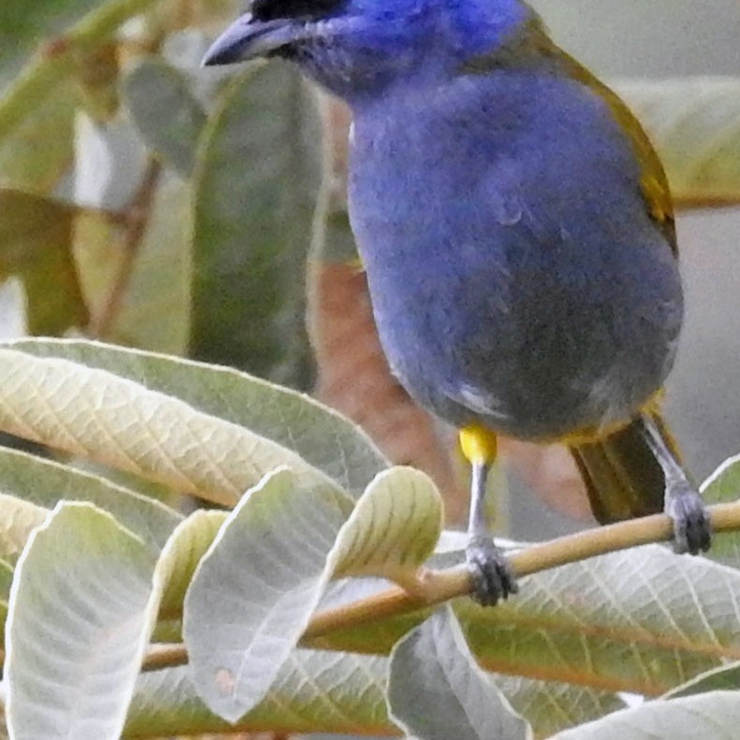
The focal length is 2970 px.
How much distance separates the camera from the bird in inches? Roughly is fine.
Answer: 20
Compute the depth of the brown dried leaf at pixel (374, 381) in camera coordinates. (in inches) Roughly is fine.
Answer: 23
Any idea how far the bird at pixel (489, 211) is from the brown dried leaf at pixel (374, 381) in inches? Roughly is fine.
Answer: 3
